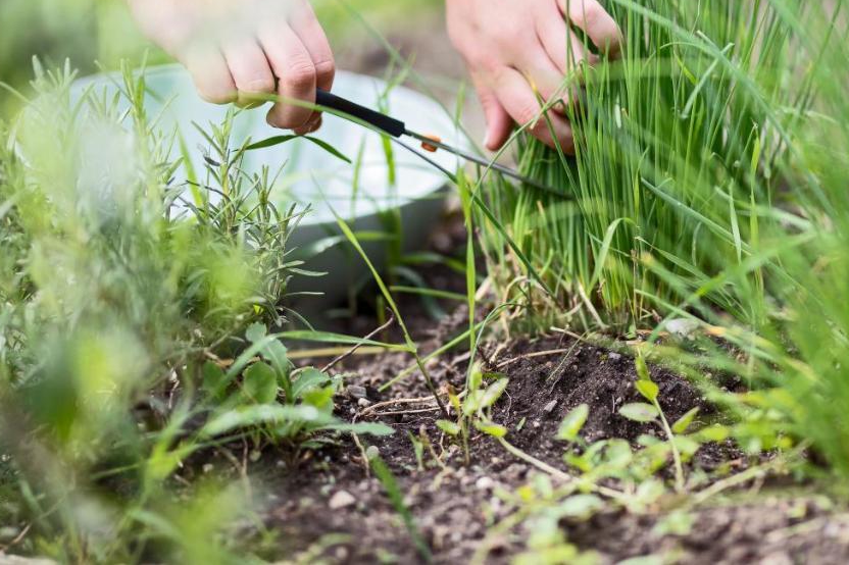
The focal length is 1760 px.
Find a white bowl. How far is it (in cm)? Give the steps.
Position in the image: (323, 178)
Endpoints: (77, 81), (434, 225)
Apparent size = sqrt((434 - 77)^2 + (225 - 81)^2) = 385 px
Physical size ≈ 27.0 cm
Distance from the camera = focal length * physical size / apparent size = 1760 * 27.0 / 385 = 123.4 cm
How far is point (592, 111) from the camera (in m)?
1.006
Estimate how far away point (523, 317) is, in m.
1.076
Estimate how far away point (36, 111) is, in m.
0.917
